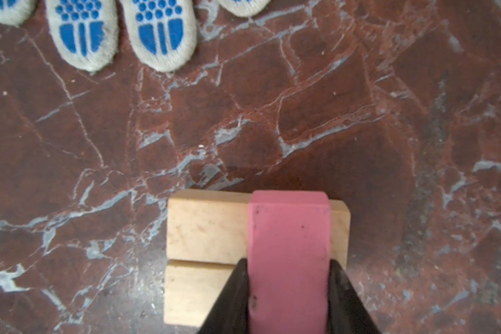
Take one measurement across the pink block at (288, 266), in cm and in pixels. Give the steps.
Actual size ≈ 2.8 cm
Edges: (247, 266), (329, 266)
Size in pixels = 329 − 247 = 82 px
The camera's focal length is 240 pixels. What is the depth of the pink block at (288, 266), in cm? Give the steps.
Depth = focal length × actual size / size in pixels = 240 × 2.8 / 82 = 8.2 cm
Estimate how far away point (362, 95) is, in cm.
10.7
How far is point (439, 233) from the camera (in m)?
0.111
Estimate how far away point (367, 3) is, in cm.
10.5
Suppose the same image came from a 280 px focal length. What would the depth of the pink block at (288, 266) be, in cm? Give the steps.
Depth = focal length × actual size / size in pixels = 280 × 2.8 / 82 = 9.6 cm
